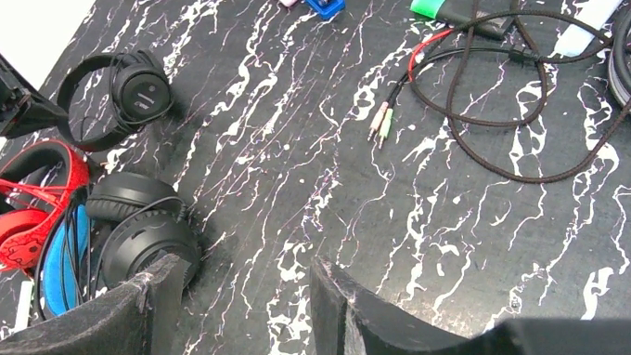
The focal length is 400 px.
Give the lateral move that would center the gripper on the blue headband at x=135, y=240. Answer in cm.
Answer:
Left by 11.1 cm.
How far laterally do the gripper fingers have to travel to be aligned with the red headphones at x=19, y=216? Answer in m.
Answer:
Left by 0.289 m.
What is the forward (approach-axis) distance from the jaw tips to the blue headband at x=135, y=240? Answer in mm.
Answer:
143 mm.
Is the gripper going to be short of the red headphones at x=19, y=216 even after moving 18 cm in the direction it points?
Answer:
Yep.
